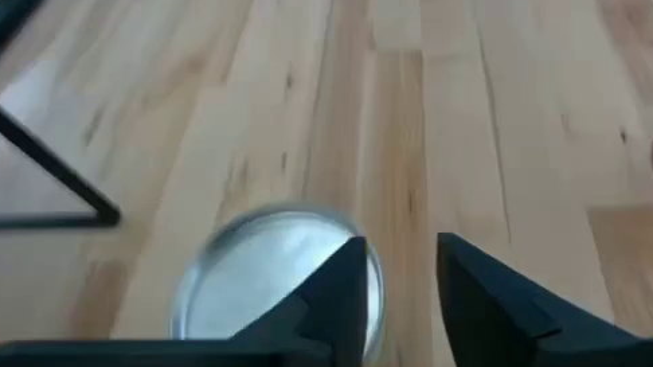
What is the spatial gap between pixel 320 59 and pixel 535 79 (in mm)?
163

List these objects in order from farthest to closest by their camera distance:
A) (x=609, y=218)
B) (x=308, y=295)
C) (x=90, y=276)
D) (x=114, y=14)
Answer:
(x=114, y=14) > (x=90, y=276) > (x=609, y=218) > (x=308, y=295)

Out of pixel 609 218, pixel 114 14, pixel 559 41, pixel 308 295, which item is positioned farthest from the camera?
pixel 114 14

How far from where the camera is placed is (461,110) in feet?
0.954

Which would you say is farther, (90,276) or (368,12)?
(368,12)

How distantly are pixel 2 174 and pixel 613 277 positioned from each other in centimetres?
41.5

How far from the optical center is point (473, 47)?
0.323 metres

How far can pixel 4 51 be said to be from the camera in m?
0.439

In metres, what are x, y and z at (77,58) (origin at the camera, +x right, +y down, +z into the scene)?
(-0.227, -0.114, 0.412)

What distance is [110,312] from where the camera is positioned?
0.258 m

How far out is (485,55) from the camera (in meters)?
0.316

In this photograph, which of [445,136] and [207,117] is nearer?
[445,136]

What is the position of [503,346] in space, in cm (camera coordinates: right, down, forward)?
(2.8, 2.6, 6.7)

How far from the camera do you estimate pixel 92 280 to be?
0.896 feet

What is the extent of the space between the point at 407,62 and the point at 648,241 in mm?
198

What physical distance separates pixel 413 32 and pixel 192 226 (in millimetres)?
223

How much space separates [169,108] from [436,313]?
0.253m

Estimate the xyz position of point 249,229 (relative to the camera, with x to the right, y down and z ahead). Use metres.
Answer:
(-0.045, 0.027, 0.264)

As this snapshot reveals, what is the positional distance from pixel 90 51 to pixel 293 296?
1.392 ft

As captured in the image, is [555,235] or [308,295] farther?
[555,235]

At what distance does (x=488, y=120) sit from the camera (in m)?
0.282

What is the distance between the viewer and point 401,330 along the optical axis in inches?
8.62

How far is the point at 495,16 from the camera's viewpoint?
0.338 meters
